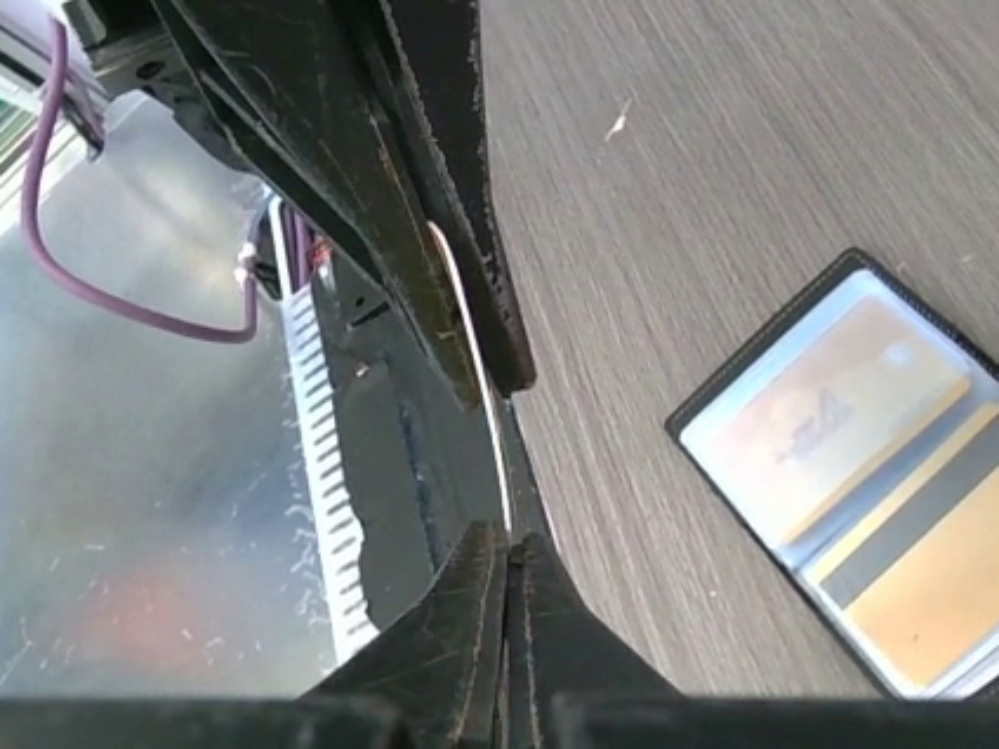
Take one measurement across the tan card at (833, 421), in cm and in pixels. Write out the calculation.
True size ~ 5.1 cm
Edges: (787, 369), (875, 467)
Apparent size = sqrt((875 - 787)**2 + (467 - 369)**2) = 132 px
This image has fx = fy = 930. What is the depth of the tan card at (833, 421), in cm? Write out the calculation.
Distance from the camera = focal length * true size / apparent size = 930 * 5.1 / 132 = 35.9 cm
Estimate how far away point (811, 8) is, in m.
0.409
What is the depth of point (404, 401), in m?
0.471
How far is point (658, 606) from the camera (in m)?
0.361
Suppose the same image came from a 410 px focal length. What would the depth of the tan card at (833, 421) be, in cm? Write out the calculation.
Distance from the camera = focal length * true size / apparent size = 410 * 5.1 / 132 = 15.8 cm
